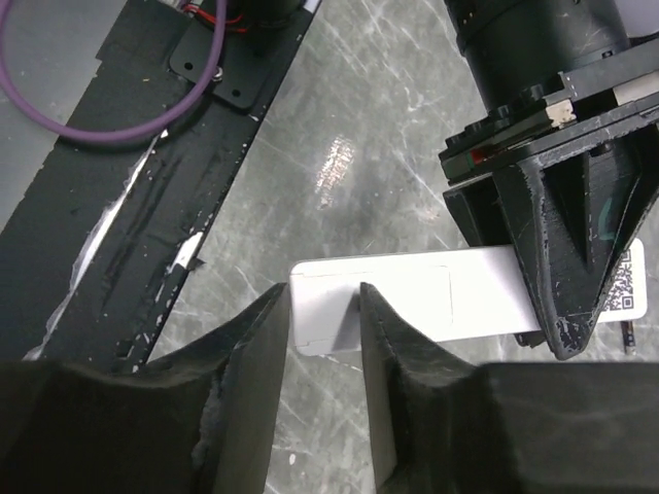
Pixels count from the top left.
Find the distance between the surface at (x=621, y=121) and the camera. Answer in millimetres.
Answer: 138 millimetres
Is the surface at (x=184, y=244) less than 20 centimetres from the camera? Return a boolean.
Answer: false
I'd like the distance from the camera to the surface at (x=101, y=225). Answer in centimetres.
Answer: 28.8 centimetres
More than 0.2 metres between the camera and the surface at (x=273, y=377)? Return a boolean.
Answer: false
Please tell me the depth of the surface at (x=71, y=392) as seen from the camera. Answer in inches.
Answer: 1.5 inches
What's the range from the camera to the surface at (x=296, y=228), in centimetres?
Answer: 34.2 centimetres
